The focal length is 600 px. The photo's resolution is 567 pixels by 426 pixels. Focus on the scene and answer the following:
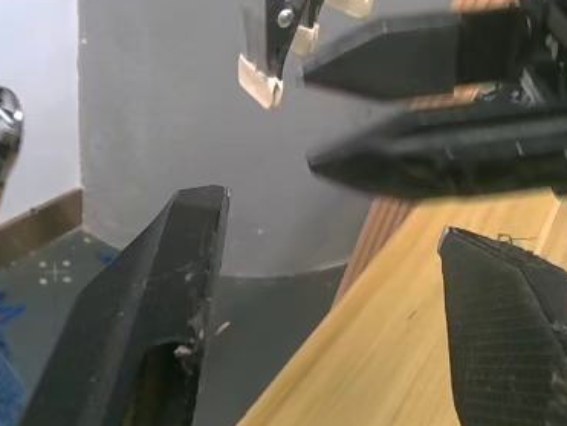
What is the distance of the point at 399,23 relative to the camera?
0.17 metres

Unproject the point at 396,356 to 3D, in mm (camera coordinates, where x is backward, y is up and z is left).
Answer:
(-350, -83, -66)

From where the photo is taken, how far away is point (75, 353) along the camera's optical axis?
0.06 metres

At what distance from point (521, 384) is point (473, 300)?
0.02 metres

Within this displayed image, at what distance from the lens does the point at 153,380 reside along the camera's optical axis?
0.218 ft

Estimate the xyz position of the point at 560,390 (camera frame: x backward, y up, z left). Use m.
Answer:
(-0.066, -0.020, -0.031)

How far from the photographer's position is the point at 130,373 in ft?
0.20

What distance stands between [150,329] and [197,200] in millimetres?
27

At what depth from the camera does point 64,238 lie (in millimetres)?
1101

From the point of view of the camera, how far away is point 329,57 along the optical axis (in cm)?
17.9

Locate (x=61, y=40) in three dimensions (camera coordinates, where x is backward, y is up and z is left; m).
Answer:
(-0.943, 0.271, 0.348)

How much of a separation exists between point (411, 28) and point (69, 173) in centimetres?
95.1

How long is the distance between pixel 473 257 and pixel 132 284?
5.2 centimetres

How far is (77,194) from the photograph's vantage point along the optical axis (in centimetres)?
108.0

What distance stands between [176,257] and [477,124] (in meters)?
0.09

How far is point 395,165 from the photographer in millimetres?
135

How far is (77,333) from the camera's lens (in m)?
0.07

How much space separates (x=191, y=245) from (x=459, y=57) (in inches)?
5.18
